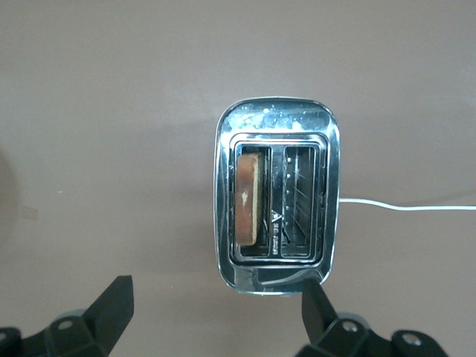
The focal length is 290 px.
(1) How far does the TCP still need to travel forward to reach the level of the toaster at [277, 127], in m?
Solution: To be level with the toaster at [277, 127], the gripper must still advance 0.187 meters.
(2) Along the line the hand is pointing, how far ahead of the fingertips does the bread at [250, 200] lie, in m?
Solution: Along the gripper's pointing direction, the bread at [250, 200] lies ahead of the fingertips by 0.142 meters.
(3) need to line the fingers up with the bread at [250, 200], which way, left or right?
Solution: To grasp the bread at [250, 200], the jaws have to slide right.
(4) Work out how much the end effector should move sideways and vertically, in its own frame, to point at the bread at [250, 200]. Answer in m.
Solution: In the gripper's frame, pointing the fingers straight at the bread at [250, 200] calls for a shift of 0.023 meters to the right and 0.022 meters up.
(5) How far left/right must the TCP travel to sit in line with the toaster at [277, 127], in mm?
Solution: Taken left-right from the claw, the toaster at [277, 127] is located 57 millimeters to the right.
